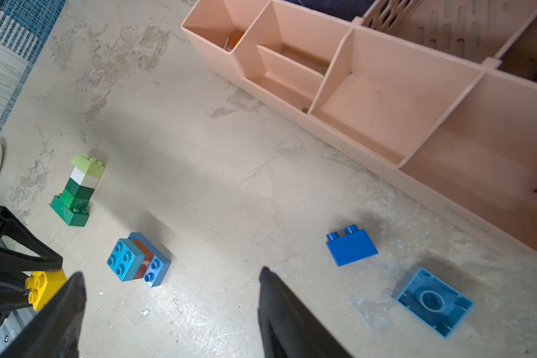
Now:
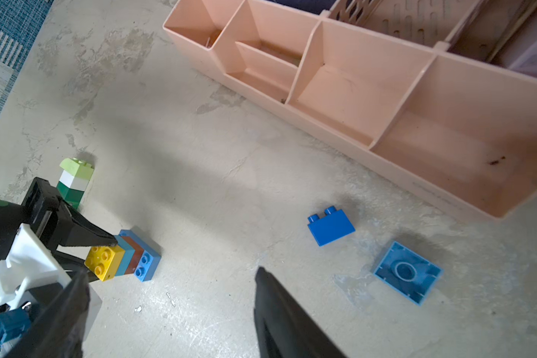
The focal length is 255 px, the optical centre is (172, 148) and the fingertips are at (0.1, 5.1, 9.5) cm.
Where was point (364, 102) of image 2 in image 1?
[395, 116]
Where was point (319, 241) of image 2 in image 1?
[338, 261]
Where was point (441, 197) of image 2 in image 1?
[475, 224]
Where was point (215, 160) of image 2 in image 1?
[229, 166]
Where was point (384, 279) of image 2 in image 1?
[407, 306]
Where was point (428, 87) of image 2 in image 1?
[470, 105]
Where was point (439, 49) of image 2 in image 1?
[488, 66]
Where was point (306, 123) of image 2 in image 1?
[329, 135]
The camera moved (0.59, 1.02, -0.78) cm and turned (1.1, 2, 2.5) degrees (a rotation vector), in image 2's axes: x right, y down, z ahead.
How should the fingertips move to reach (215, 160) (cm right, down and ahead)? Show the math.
Match in image 1: (229, 166)
Lens distortion: small
Corrected for the turn = (229, 166) rotated by (-1.1, -2, -2.5) degrees = (221, 168)
Disparity in y = 168 − 160 = 8 px, too small to triangulate
Depth by eye ≈ 33.0 cm
Right of the camera ≈ 5.6 cm
Down from the camera ≈ 1.4 cm
From the fingertips = (right, down, depth) − fingertips = (5.6, 1.4, 33.0) − (0.1, 5.1, 9.5) = (5.5, -3.7, 23.5) cm
Would closing now pinch that exact spot? no
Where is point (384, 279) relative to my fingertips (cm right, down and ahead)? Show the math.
Match in image 1: (407, 306)
Lens distortion: small, but non-square pixels can throw off triangulation
Depth by eye ≈ 20.6 cm
Right of the camera ≈ 17.2 cm
Down from the camera ≈ 9.9 cm
From the fingertips = (right, down, depth) − fingertips = (17.2, 9.9, 20.6) − (0.1, 5.1, 9.5) = (17.1, 4.8, 11.1) cm
Would closing now pinch that exact spot? no
